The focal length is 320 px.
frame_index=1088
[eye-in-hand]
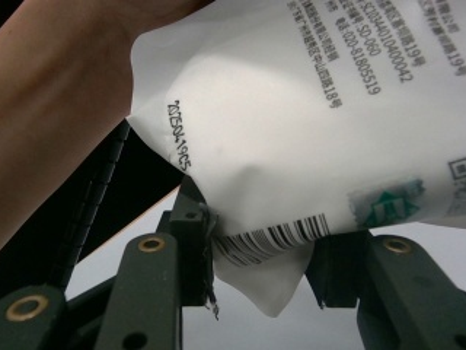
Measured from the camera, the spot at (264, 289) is 93mm away.
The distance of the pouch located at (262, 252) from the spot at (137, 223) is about 350mm.
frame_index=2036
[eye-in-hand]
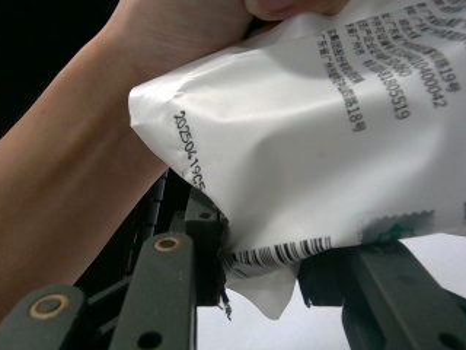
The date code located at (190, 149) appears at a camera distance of 82mm.
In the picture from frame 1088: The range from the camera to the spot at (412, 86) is 65mm.
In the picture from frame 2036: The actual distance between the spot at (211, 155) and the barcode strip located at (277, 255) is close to 30mm.
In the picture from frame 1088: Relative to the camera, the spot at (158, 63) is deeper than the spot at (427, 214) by 20mm.
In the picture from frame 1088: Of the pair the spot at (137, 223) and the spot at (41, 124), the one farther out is the spot at (137, 223).
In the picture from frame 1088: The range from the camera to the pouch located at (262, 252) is 82mm.
